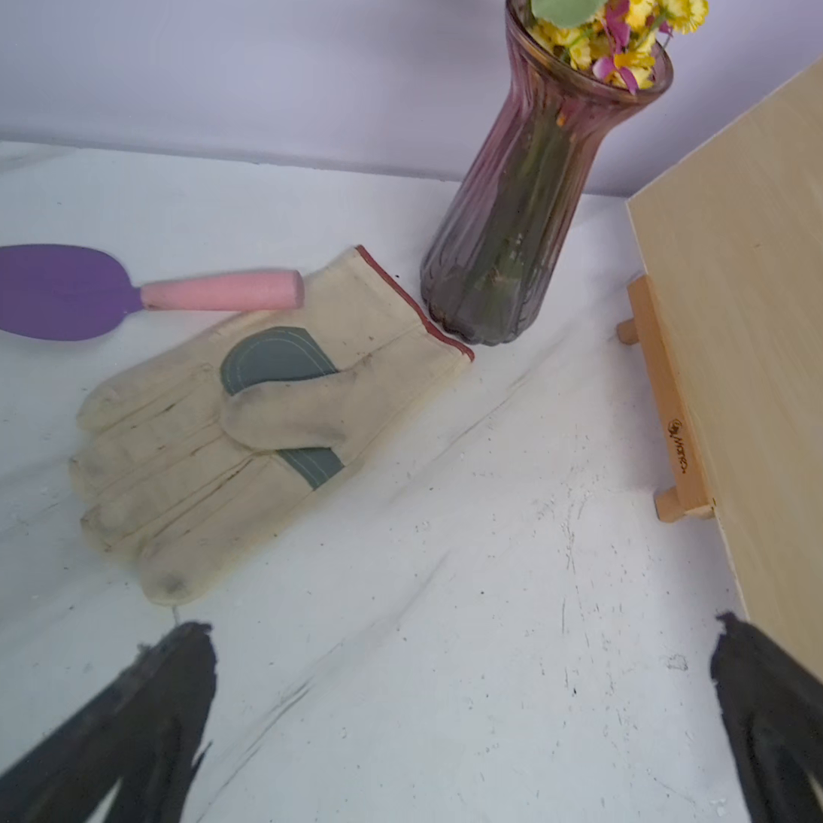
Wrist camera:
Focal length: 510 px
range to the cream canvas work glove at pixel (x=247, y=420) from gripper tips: 254 mm
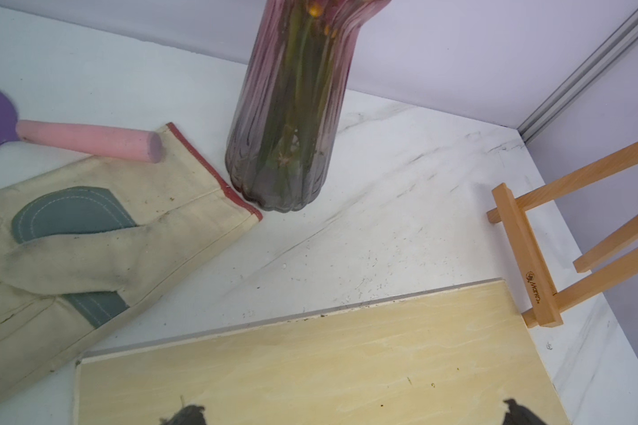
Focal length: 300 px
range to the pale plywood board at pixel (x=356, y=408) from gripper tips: 191 mm
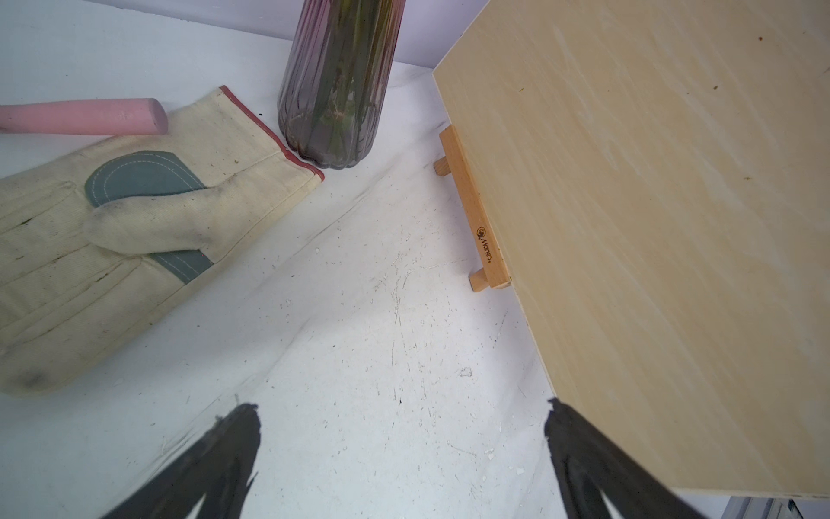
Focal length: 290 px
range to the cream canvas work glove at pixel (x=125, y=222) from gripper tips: 243 mm
